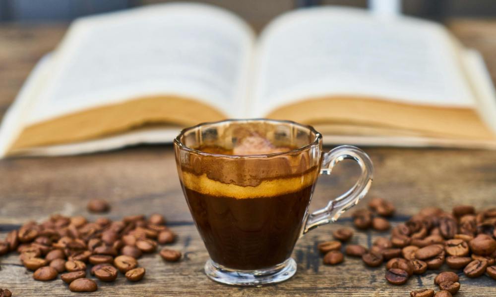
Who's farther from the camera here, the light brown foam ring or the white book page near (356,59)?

the white book page

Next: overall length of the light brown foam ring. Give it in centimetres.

about 5.2 cm

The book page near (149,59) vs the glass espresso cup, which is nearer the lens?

the glass espresso cup

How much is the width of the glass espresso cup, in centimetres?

about 7.1 cm

